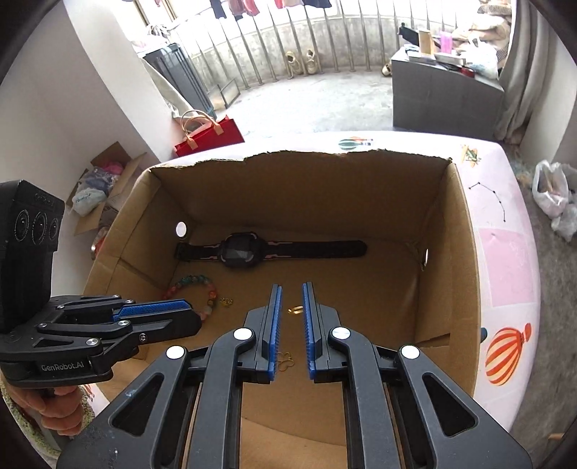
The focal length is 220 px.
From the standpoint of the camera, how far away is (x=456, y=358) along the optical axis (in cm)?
7.4

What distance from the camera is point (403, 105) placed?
0.880 meters

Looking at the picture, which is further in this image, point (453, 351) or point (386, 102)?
point (386, 102)

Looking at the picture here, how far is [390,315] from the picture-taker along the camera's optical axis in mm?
177

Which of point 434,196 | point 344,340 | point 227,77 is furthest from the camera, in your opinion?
point 227,77

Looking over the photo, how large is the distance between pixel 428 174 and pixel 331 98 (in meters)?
1.525

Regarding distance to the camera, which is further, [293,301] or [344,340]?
[293,301]

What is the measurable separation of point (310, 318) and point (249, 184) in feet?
0.468

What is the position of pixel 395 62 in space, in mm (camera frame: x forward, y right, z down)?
(685, 460, -790)

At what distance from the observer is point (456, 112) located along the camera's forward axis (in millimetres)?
742

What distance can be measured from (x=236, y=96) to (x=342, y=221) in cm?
201.6

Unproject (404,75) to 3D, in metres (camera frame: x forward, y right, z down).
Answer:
(0.724, 0.516, -0.750)

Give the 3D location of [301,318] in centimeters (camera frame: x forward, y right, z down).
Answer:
(19.6, 0.7, 7.5)

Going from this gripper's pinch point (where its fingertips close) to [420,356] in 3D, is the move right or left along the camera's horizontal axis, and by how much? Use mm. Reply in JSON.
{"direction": "right", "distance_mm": 42}

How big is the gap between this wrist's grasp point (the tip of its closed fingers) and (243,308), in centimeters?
10.7

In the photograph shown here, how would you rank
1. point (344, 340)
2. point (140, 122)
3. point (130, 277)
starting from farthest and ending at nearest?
1. point (140, 122)
2. point (130, 277)
3. point (344, 340)

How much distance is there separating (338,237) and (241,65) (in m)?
2.113

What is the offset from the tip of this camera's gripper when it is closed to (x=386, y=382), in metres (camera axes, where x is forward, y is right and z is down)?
(-0.068, 0.032, 0.015)

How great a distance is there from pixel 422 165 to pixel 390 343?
0.147 m

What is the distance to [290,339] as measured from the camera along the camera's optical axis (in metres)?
0.188

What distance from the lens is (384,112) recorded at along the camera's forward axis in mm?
1118

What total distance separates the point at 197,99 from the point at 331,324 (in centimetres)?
160.5

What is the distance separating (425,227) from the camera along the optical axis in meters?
0.175

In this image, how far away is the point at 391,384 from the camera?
60 mm

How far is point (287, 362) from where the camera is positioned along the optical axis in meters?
0.178

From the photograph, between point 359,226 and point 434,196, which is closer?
point 434,196

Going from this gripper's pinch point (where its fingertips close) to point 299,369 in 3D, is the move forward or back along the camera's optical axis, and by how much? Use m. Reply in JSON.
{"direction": "forward", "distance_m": 0.042}
